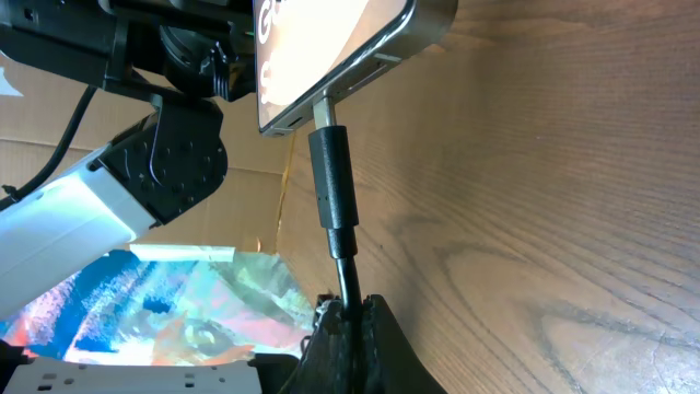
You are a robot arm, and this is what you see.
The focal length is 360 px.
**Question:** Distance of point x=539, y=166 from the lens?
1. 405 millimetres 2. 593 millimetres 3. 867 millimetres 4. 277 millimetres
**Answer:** 4

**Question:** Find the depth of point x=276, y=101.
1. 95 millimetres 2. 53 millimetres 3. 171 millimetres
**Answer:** 1

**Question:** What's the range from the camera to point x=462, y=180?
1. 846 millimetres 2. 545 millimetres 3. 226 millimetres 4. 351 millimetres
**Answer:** 4

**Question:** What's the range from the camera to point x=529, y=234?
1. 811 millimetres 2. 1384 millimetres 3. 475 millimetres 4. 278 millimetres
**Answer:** 4

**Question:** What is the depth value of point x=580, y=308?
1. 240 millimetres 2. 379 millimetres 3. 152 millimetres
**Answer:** 1

